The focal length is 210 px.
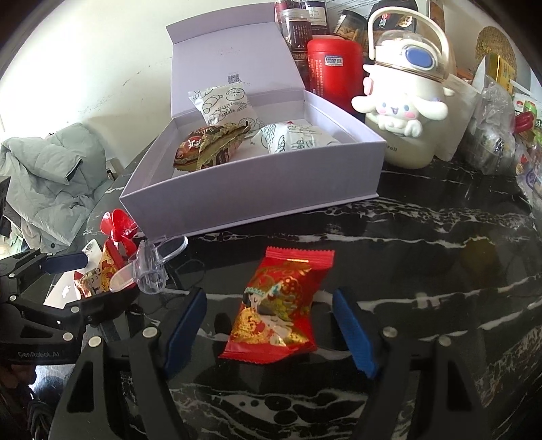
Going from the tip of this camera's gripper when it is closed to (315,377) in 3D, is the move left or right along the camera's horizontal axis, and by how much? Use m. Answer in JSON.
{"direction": "right", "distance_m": 0.025}

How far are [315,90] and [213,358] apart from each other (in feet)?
1.34

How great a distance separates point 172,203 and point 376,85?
0.23 meters

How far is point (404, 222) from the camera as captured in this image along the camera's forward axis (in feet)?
0.51

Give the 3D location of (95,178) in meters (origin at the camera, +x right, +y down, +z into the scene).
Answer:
(-0.702, -0.227, 0.600)

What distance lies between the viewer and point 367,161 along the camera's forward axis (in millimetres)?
149

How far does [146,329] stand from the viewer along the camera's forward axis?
0.07 m

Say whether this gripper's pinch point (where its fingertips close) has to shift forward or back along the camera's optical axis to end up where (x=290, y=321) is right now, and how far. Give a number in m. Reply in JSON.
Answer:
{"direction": "back", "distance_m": 0.029}

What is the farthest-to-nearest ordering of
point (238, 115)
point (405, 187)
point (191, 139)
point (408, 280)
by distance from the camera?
point (238, 115) → point (191, 139) → point (405, 187) → point (408, 280)

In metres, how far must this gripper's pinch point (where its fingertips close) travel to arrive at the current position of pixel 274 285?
0.02

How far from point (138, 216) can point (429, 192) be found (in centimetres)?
28.9

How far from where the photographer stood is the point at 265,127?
0.20 meters

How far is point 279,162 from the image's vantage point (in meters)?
0.14

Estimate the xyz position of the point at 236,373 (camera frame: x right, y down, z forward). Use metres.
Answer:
(-0.019, 0.083, 0.102)

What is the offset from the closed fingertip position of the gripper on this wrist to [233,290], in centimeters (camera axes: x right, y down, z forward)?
(-2.6, 0.3, 1.0)

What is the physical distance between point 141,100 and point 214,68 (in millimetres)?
433

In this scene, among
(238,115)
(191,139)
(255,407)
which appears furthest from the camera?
(238,115)

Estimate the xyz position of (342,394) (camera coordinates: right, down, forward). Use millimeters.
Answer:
(41, 90, 86)

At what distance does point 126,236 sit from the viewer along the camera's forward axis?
0.17 meters

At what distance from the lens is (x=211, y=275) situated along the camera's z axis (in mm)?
150

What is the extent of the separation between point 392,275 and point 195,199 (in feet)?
0.51

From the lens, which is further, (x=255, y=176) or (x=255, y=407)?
(x=255, y=176)

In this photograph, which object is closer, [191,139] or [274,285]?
[274,285]

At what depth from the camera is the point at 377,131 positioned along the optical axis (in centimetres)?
18.1

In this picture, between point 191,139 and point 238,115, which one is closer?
point 191,139

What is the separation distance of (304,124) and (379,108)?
0.538 feet

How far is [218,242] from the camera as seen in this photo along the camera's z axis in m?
0.17
